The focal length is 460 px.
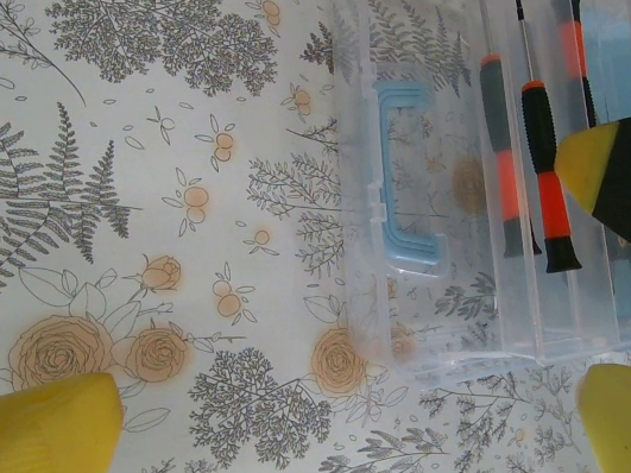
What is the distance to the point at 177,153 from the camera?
0.25 metres

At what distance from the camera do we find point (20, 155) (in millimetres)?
218

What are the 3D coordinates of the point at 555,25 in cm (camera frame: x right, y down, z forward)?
(13.3, -11.7, 24.3)

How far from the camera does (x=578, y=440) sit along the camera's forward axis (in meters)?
0.38

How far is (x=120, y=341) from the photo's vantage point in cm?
22.8

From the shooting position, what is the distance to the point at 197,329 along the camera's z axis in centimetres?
24.6

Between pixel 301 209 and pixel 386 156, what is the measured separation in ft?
0.25

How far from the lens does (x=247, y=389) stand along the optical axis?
0.25 meters

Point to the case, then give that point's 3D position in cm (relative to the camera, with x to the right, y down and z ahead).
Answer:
[433,294], at (8.3, 4.1, 32.5)

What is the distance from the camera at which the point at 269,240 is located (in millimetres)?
271

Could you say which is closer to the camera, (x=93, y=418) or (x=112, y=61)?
(x=93, y=418)

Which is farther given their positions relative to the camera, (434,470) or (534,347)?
(434,470)

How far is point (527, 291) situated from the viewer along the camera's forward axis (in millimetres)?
190

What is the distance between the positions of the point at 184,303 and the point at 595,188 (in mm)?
196

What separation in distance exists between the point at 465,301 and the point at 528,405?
0.10 metres

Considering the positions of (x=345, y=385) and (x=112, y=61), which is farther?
(x=345, y=385)

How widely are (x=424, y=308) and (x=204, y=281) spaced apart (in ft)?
0.50

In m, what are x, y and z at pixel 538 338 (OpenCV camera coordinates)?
(0.090, 0.041, 0.183)
